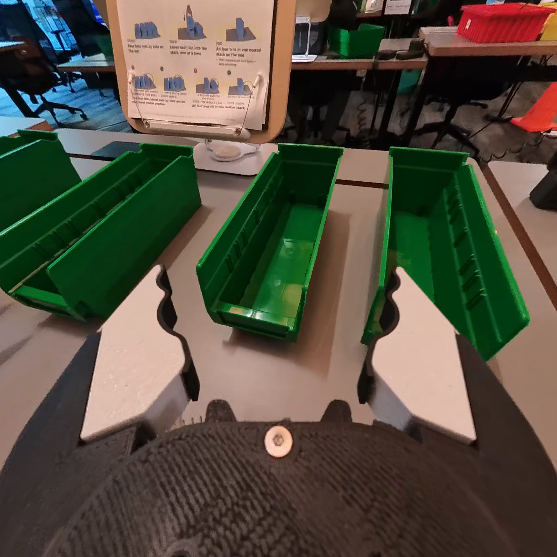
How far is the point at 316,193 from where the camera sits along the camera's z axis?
41.6 cm

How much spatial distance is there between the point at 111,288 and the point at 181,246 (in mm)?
122

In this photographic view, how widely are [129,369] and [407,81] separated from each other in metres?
4.080

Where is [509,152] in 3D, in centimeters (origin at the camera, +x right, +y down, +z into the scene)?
(197.6, -108.1, 199.9)

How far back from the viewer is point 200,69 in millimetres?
407

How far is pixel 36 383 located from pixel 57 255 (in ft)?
0.503

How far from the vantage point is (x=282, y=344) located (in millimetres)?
270

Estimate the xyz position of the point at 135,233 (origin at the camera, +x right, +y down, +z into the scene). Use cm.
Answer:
(-19.1, -6.0, 31.1)

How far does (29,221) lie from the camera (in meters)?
0.273

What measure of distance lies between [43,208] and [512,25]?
1908 millimetres

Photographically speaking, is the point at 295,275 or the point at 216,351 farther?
the point at 295,275

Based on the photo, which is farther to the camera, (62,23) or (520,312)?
(62,23)

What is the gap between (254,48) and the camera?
1.234 feet

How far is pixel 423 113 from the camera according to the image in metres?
2.662

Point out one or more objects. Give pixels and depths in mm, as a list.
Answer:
- board stand [198,69]: 408 mm

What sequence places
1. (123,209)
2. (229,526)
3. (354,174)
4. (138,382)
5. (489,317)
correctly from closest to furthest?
(229,526) → (138,382) → (489,317) → (123,209) → (354,174)

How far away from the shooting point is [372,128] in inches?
88.12

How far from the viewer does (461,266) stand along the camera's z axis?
0.261 metres
